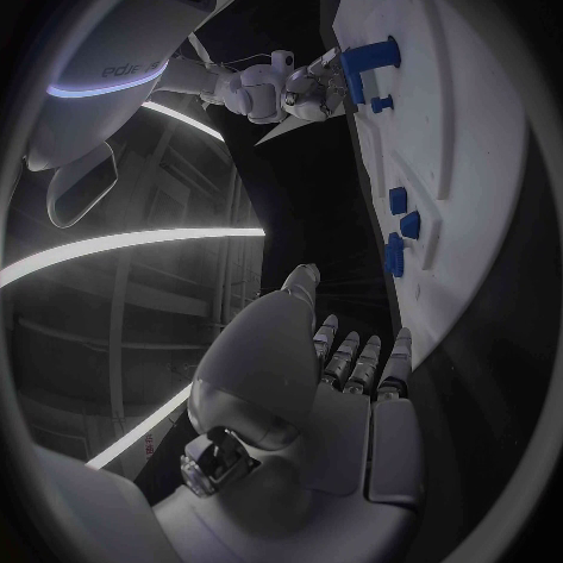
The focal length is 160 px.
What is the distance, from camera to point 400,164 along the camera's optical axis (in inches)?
4.41

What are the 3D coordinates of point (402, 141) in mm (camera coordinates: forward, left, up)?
(98, -106, 99)

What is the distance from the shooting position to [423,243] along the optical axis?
97 mm

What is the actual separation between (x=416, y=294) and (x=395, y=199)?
84mm

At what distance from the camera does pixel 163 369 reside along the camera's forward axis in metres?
1.98

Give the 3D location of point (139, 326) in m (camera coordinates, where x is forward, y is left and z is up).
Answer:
(1.682, 1.919, -0.485)

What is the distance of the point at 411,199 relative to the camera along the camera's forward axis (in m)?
0.10

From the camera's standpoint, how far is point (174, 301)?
176.6 centimetres

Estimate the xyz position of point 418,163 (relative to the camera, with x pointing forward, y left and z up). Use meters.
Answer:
(0.084, -0.102, 0.072)

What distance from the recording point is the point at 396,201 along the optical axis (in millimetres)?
119

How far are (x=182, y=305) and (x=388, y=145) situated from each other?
7.318 feet

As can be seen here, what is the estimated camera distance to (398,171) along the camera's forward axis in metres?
0.12

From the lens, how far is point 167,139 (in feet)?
6.00

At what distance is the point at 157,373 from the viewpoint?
1899 millimetres

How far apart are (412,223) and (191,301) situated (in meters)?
2.25
